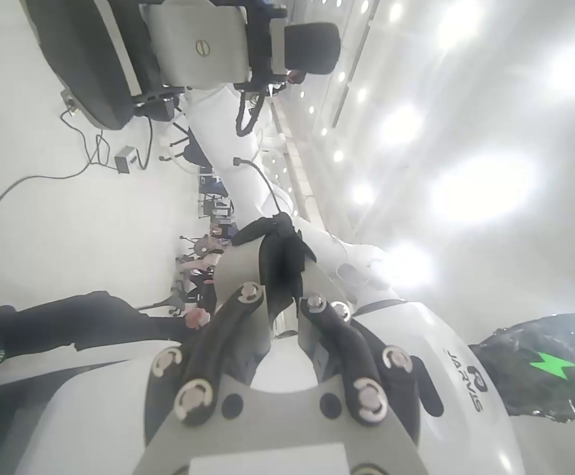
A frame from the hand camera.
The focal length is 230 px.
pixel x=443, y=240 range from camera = 410 cm
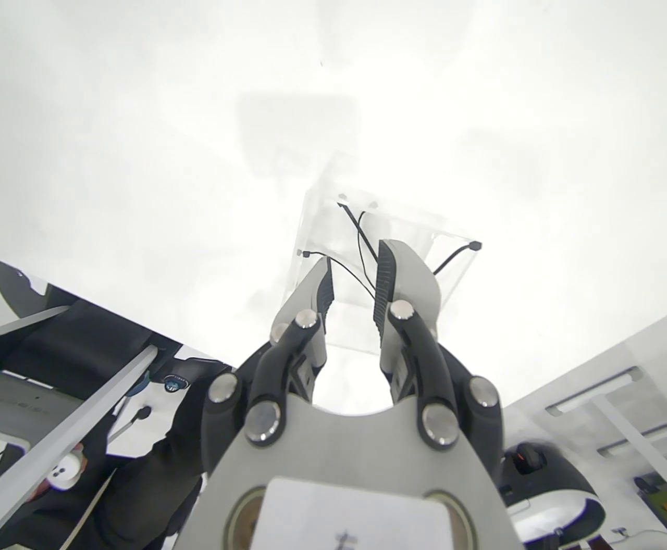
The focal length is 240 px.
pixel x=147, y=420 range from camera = 134 cm
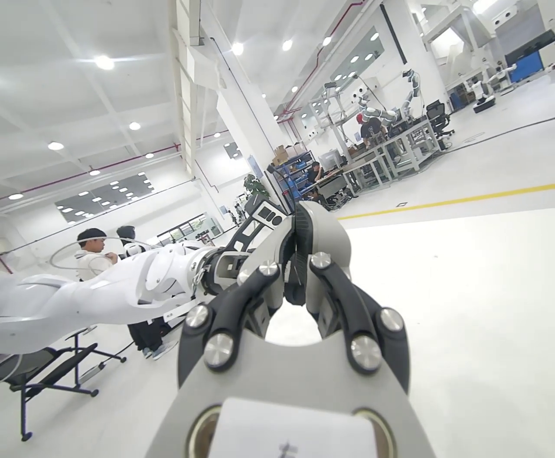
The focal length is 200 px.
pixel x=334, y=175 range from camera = 427 cm
